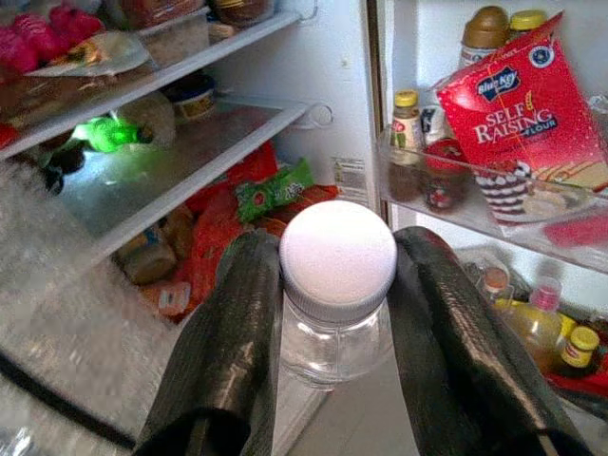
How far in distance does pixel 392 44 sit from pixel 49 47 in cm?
39.7

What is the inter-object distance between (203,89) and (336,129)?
26.2 cm

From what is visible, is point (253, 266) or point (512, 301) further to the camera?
point (512, 301)

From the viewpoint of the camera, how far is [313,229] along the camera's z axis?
3.69 inches

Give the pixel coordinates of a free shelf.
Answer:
(191, 142)

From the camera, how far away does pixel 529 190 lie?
434 millimetres

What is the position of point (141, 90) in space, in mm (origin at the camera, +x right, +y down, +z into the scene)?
(-177, -144, 411)

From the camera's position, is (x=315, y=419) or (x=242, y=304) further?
(x=315, y=419)

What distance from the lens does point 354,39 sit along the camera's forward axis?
558mm

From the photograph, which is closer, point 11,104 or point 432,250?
point 432,250

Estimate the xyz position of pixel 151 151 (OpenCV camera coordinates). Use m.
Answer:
(-0.261, -0.124, 0.646)

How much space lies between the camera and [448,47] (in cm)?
48.8

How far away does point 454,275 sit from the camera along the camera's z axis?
0.245ft

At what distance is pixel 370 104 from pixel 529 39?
0.819ft

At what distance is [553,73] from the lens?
375 mm

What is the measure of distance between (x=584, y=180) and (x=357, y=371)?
402 millimetres

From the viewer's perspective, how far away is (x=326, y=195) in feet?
2.43

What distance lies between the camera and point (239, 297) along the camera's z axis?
70 millimetres
